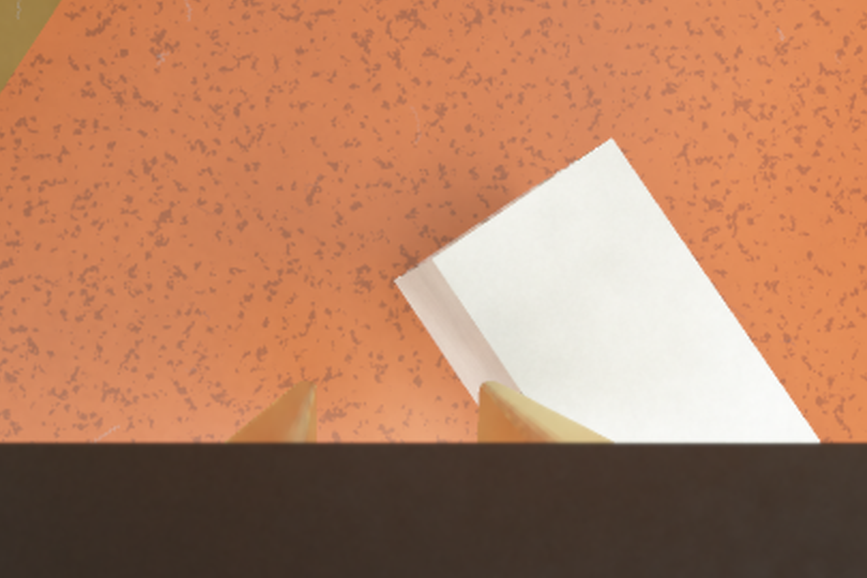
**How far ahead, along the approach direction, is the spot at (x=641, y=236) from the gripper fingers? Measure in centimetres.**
Close to 2.2 centimetres.

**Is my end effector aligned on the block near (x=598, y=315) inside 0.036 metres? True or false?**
False

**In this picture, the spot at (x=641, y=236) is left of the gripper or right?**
For the spot at (x=641, y=236), it's right.

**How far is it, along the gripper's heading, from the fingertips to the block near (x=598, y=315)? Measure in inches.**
Looks like 0.7 inches.

